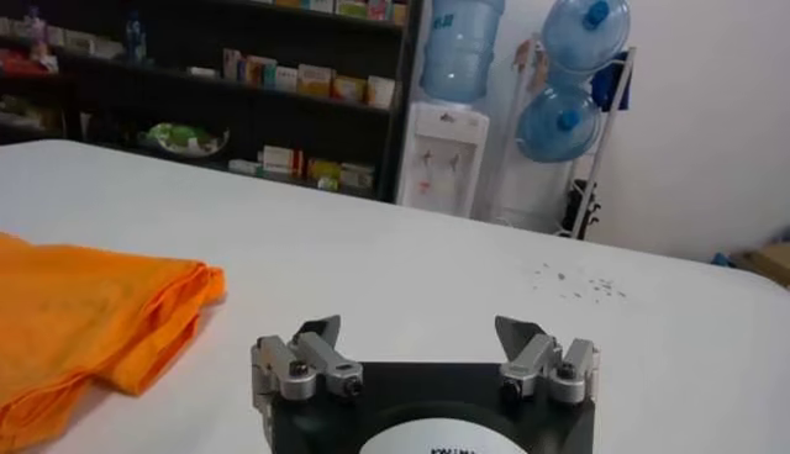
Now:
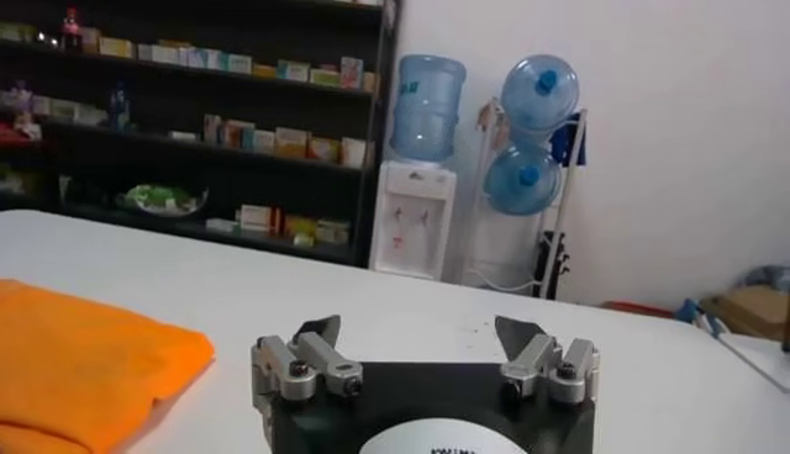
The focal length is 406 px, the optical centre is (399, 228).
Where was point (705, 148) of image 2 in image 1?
[759, 94]
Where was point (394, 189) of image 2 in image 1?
[423, 131]
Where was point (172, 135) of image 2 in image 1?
[190, 70]
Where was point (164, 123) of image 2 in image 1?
[182, 58]
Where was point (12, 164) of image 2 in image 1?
[31, 99]
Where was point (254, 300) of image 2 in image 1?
[307, 234]
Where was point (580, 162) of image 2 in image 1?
[623, 106]
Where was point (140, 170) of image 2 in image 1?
[160, 109]
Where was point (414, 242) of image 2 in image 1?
[442, 187]
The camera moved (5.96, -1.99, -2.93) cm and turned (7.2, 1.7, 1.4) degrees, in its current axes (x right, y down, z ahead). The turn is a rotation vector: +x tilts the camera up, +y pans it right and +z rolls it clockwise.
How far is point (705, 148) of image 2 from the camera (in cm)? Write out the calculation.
Match in image 1: (759, 94)
Lens distortion: small
With the camera's turn undone = (759, 94) rotated by (-7.2, -1.7, -1.4) degrees = (724, 143)
Shift in x = 724 − 705 = 19 px
Pixels from centre = 724 − 399 = 325 px
Depth = (focal length × move right − pixels from centre × move ahead) ÷ shift = (406 × 5.96 − 325 × (-2.93)) ÷ 19 = (2419.76 − (-952.25)) ÷ 19 = 3372.01 ÷ 19 = 177.5 cm
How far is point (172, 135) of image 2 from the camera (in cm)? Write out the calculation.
Match in image 1: (190, 70)
Lens distortion: small
With the camera's turn undone = (190, 70) rotated by (-7.2, -1.7, -1.4) degrees = (180, 129)
Shift in x = 180 − 172 = 8 px, too small to triangulate
Estimated depth ≈ 185.5 cm
